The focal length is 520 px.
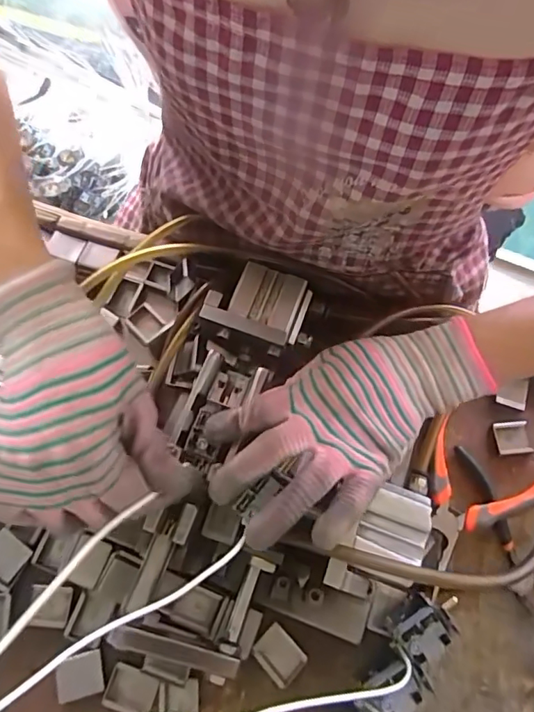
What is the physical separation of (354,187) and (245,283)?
15.0cm

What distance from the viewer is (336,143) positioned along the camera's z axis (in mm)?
262

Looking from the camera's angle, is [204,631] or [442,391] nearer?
[442,391]

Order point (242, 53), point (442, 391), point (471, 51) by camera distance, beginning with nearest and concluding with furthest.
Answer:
point (471, 51)
point (242, 53)
point (442, 391)

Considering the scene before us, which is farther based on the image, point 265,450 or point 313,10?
point 265,450

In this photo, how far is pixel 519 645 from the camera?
398 mm

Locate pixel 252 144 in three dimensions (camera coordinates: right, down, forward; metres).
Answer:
(-0.008, -0.124, 0.293)

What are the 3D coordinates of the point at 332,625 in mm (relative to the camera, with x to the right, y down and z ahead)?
(48, 193, 389)

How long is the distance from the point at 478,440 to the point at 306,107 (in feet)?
1.056

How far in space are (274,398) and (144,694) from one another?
0.757 ft

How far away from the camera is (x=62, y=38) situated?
157.0cm

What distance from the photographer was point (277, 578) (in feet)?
1.266

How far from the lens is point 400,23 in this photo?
20.3cm

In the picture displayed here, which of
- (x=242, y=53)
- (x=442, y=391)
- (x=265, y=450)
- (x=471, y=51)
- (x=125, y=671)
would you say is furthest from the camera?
(x=125, y=671)

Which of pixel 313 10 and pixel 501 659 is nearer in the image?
pixel 313 10

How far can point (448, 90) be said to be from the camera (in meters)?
0.219

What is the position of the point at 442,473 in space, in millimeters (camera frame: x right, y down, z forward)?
(141, 93, 420)

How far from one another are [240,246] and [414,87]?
8.53 inches

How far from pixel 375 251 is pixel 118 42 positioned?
1522mm

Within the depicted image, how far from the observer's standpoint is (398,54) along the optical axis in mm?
213

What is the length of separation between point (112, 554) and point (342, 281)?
0.278 metres

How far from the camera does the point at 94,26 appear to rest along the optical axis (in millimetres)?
1640

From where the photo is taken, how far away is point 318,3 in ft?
0.680
